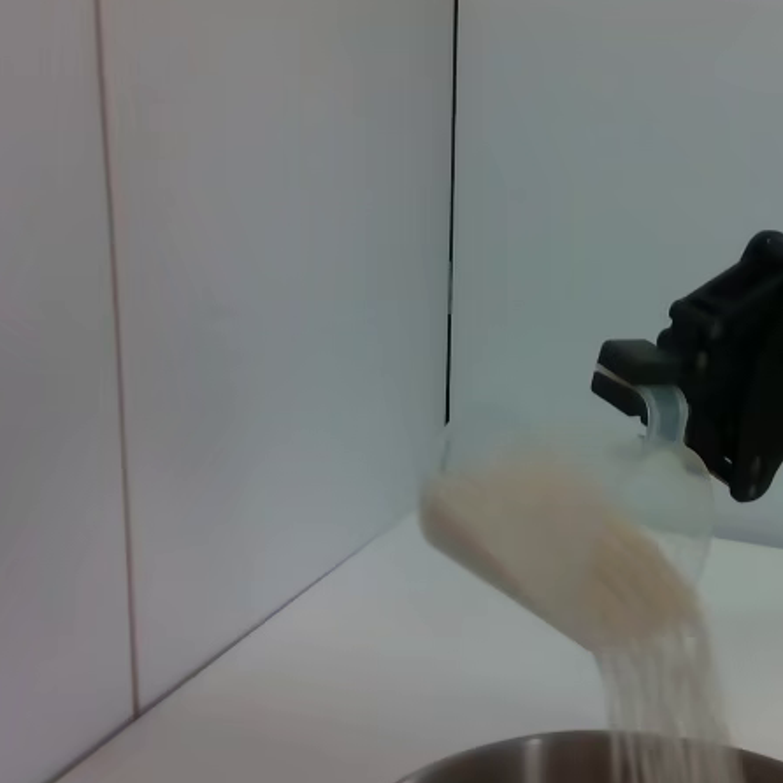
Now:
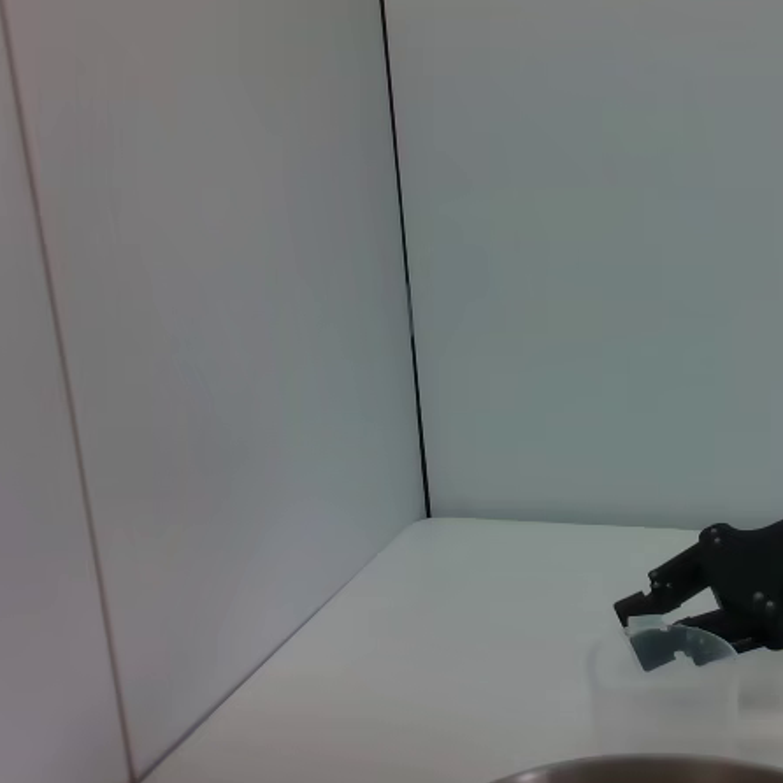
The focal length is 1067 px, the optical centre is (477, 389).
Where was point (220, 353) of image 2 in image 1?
[263, 308]
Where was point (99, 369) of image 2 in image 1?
[147, 307]
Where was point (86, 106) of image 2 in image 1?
[163, 49]
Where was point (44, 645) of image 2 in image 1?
[67, 568]
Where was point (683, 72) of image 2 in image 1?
[746, 83]
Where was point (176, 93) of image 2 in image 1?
[249, 48]
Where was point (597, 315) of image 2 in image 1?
[634, 315]
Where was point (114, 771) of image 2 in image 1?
[120, 701]
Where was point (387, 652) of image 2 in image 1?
[392, 620]
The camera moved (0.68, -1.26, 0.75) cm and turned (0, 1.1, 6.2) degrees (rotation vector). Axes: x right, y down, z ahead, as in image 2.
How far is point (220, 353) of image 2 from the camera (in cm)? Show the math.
In image 1: (263, 308)
Lens distortion: small
With the camera's turn undone = (263, 308) rotated by (0, -1.1, -6.2) degrees = (234, 332)
Disparity in y = 332 - 353 = -21 px
Pixels from centre = 332 - 389 = -57 px
Depth = (focal length * move down - pixels from centre * move ahead) / disparity = (1067 * (-1.26) - (-57) * 0.75) / (-21) = (-1344.42 - (-42.75)) / (-21) = -1301.67 / (-21) = 62.0 cm
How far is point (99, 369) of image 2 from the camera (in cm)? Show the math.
In image 1: (147, 307)
Lens distortion: small
With the camera's turn undone = (147, 307) rotated by (0, -1.1, -6.2) degrees = (117, 344)
Disparity in y = 344 - 369 = -25 px
Pixels from centre = 344 - 389 = -45 px
Depth = (focal length * move down - pixels from centre * move ahead) / disparity = (1067 * (-1.26) - (-45) * 0.75) / (-25) = (-1344.42 - (-33.75)) / (-25) = -1310.67 / (-25) = 52.4 cm
